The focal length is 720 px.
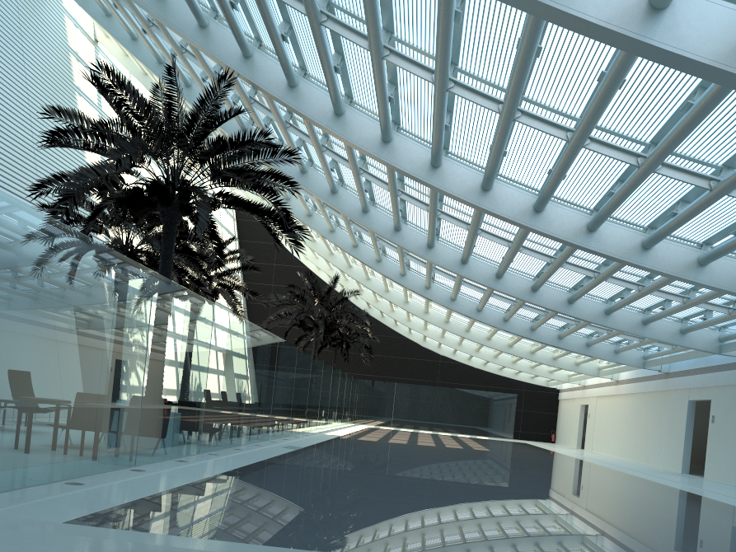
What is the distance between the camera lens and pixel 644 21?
256 inches

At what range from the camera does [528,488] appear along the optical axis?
12.2 metres

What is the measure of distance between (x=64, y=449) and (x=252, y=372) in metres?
8.22

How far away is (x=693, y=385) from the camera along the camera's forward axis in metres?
21.2

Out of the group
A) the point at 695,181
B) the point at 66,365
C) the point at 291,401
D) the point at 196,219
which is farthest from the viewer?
the point at 291,401

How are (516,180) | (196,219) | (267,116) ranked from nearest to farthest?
(196,219) < (516,180) < (267,116)

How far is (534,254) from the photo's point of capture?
1559 centimetres

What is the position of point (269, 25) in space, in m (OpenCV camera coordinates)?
(-1.44, -3.59, 11.29)

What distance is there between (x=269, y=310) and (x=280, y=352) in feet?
84.7

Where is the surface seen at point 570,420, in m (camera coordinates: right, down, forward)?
(10.98, 7.74, 38.04)

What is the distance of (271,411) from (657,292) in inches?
373

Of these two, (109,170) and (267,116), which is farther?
(267,116)

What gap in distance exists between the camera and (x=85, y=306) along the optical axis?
7939 millimetres

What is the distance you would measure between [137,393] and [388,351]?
112 ft

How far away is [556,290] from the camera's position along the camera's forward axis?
18.3m

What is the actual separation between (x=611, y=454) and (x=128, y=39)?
23.1m

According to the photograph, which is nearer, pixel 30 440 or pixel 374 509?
pixel 30 440

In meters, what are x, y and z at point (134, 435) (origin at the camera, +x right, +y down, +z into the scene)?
(-3.10, 2.10, 9.37)

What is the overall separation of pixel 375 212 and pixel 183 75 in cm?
595

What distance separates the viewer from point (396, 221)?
18.0 m

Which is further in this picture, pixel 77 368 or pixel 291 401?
pixel 291 401

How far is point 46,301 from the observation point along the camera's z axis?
714cm

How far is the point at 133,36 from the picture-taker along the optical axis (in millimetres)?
20194
